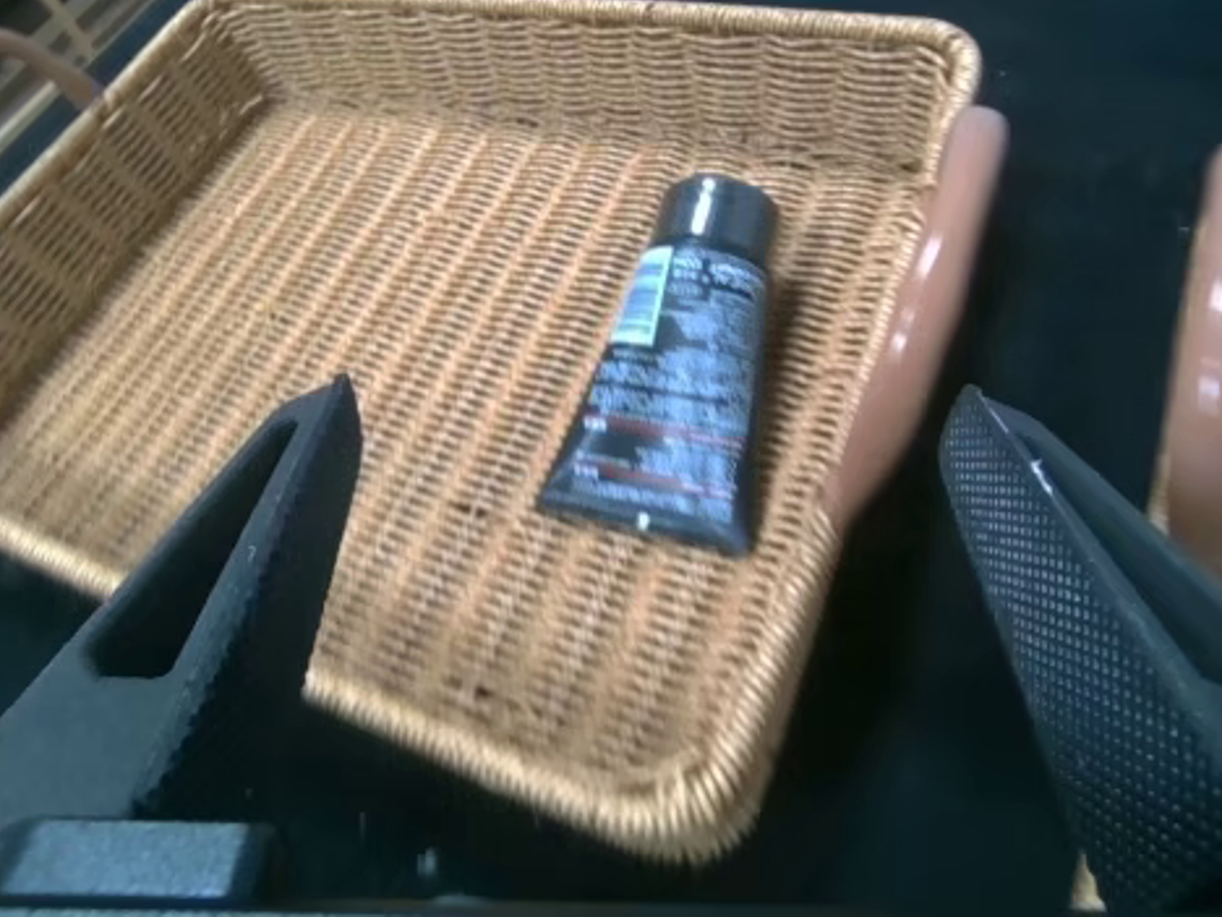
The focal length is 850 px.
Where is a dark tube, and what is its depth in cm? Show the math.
Location: (672, 367)
Edges: (642, 531), (721, 176)
Apparent size = sqrt((721 - 642)^2 + (531 - 176)^2) = 364 px
Actual size: about 12.7 cm
Distance from the camera = focal length * actual size / apparent size = 850 * 12.7 / 364 = 29.7 cm
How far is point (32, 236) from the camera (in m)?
0.393
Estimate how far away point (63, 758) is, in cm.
7.0
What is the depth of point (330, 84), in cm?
46.0
